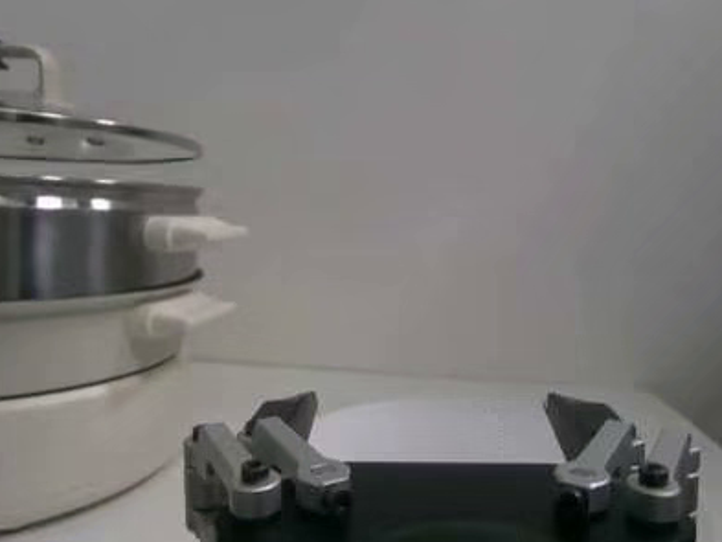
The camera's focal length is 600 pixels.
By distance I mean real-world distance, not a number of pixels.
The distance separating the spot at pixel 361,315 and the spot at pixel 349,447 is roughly 29.4 centimetres.
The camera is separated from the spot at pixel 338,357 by 79.4 centimetres.
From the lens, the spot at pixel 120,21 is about 75.5 centimetres away.
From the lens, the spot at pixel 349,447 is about 50.8 centimetres away.
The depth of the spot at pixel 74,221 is 37.9 centimetres.
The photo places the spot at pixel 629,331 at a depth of 77.9 centimetres.
